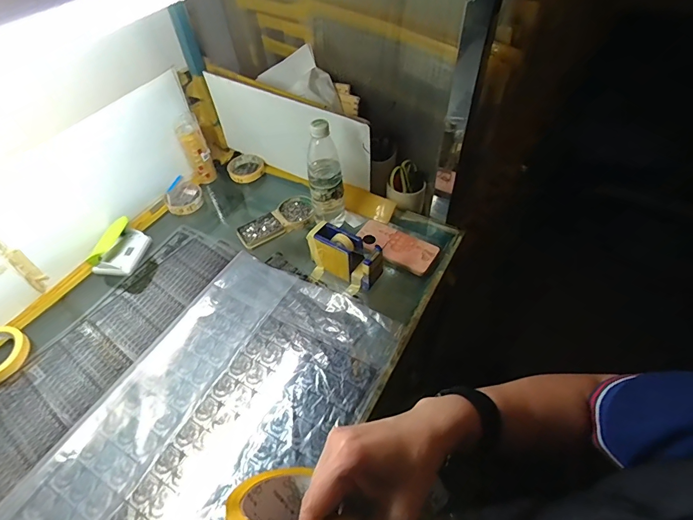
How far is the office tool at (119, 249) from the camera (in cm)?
78.2
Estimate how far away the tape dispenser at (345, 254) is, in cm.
71.2
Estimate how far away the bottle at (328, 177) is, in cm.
76.0
